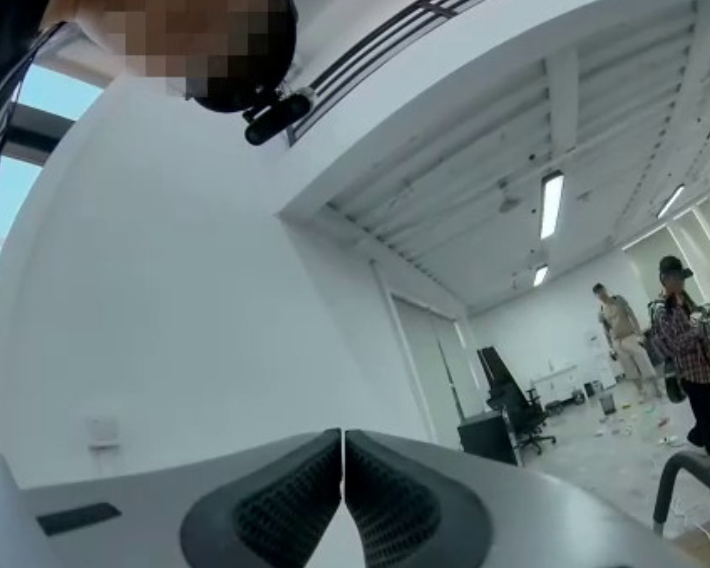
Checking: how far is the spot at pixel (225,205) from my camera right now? about 1.17 m
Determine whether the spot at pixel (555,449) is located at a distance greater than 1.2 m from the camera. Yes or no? yes
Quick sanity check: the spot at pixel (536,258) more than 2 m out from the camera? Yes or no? yes
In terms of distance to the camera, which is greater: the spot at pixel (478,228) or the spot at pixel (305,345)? the spot at pixel (478,228)
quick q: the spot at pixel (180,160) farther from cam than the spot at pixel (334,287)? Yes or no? no
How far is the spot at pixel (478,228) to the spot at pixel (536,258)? about 2.28 m
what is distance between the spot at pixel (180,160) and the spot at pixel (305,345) about 1.14 m
